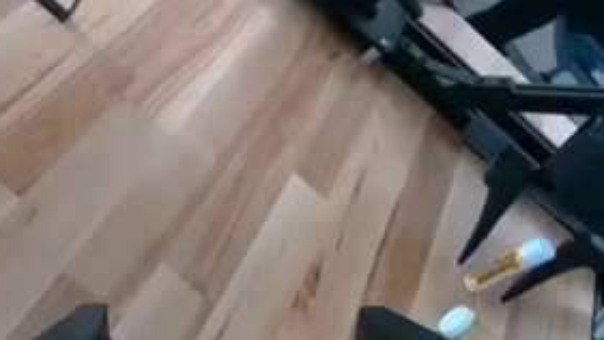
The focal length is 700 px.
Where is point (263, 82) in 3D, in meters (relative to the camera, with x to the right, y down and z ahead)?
(-0.033, -0.070, 0.570)

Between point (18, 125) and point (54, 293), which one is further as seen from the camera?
point (18, 125)

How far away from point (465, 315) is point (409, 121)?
20.2 cm

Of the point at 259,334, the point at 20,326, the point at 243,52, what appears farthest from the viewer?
the point at 243,52

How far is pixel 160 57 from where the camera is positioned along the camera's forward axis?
511 mm

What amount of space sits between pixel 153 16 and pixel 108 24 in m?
0.046

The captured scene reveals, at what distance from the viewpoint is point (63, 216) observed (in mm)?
392

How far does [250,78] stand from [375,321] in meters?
0.474

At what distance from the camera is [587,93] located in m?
0.655

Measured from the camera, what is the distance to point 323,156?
0.568 m

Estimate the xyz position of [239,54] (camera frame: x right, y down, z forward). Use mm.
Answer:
(-52, -92, 570)

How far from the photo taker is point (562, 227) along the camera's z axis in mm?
738

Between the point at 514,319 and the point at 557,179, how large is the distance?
130mm

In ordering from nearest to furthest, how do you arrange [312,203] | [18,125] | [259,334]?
[18,125] → [259,334] → [312,203]

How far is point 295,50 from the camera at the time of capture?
2.037 ft

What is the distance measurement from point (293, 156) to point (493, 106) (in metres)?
0.242

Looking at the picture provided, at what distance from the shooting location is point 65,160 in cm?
41.3

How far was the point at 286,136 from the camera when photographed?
1.811ft

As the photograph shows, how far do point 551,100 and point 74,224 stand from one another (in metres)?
0.456

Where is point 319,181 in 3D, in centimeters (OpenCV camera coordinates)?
(1.1, 1.0, 54.7)

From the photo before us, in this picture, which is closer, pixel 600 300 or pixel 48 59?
pixel 48 59

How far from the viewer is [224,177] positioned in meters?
0.488

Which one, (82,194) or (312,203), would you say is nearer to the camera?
(82,194)
